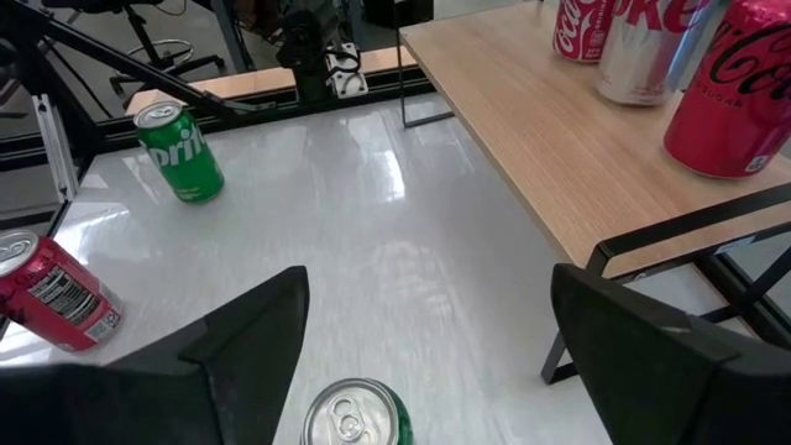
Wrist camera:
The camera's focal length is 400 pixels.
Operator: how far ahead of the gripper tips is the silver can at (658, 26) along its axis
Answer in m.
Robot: In the gripper's forward direction, the gap from the tips to the silver can at (658, 26) measures 0.238 metres.
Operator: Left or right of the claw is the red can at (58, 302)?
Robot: For alignment with the red can at (58, 302), the direction of travel is left.
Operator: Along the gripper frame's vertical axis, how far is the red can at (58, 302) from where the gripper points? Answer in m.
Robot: In gripper coordinates, the vertical correction needed to align with the red can at (58, 302) is 0.135 metres down.
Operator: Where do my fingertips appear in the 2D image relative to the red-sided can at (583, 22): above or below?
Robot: In the 2D image, the fingertips are below the red-sided can at (583, 22).
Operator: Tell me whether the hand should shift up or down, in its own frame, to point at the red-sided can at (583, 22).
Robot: In the gripper's own frame, pointing straight at the red-sided can at (583, 22) requires the gripper to move up.
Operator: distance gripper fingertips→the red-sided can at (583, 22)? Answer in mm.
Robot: From the fingertips, the distance to the red-sided can at (583, 22) comes to 387 millimetres.
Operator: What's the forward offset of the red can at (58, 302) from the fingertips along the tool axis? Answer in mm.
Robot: For the fingertips to be even with the red can at (58, 302), the arm must advance 209 millimetres.
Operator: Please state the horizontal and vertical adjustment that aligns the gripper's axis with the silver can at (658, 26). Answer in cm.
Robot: The in-plane displacement from the gripper axis to the silver can at (658, 26) amounts to 19.0 centimetres right and 8.9 centimetres up.
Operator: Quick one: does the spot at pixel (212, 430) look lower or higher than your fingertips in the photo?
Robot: The spot at pixel (212, 430) is lower in the photo.
